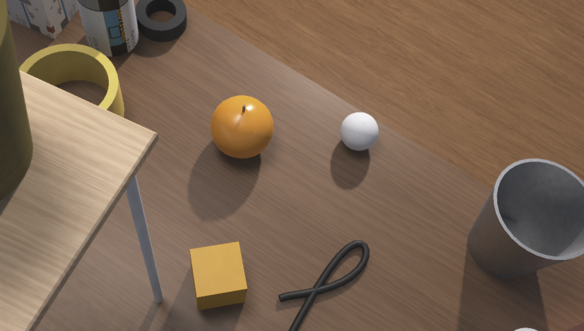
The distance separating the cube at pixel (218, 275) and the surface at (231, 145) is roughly 5 inches.
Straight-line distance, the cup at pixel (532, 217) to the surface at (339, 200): 7 inches.
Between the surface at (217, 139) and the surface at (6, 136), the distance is 13 inches.
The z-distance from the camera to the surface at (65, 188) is 11 inches.
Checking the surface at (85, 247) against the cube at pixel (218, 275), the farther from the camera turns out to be the cube at pixel (218, 275).
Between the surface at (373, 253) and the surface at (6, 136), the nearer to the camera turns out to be the surface at (6, 136).
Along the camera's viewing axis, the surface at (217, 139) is 23 inches out.
